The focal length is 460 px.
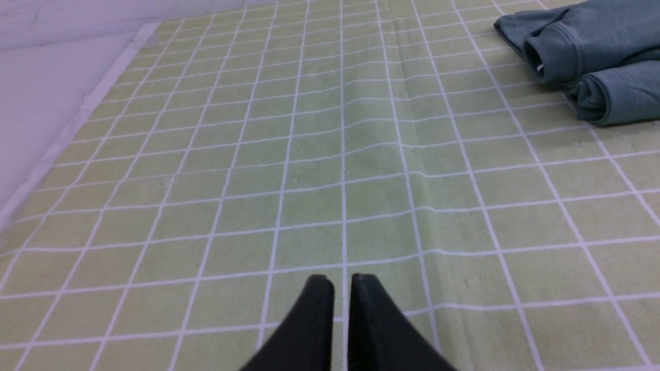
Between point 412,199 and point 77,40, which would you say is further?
point 77,40

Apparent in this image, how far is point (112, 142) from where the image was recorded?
45.6 centimetres

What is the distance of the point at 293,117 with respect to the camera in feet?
1.445

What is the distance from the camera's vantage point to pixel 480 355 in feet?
0.766

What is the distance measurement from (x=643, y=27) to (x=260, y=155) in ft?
1.049

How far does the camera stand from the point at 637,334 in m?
0.229

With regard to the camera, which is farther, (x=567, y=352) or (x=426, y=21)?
(x=426, y=21)

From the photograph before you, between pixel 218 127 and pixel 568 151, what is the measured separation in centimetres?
30.3

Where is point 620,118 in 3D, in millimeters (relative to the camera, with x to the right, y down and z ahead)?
(209, -53, 339)

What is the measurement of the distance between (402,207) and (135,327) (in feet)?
0.607

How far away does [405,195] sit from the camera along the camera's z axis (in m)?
0.329

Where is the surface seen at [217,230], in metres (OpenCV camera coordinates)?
(-0.082, 0.028, 0.336)

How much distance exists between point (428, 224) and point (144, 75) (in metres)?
0.426

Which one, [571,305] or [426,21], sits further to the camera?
[426,21]

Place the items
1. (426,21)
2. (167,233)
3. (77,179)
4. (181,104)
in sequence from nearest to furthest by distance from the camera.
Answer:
(167,233)
(77,179)
(181,104)
(426,21)

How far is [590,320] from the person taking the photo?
0.238 metres

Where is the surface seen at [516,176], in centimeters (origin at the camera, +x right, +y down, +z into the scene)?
(13.0, -1.0, 32.9)

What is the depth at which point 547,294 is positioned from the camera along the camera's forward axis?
25.4 centimetres

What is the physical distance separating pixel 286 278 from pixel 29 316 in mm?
167

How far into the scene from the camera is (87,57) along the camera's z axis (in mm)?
657

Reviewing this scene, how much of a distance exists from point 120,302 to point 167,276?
0.031m

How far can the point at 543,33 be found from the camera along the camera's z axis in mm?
398

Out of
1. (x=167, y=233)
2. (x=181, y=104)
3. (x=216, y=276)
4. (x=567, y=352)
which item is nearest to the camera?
(x=567, y=352)
